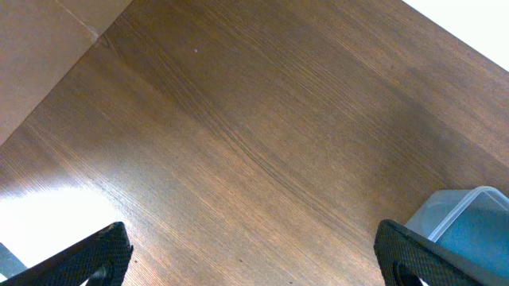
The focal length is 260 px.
how far is the container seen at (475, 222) away from the gripper tips
Round it. Tell me briefly.
About 45 cm.
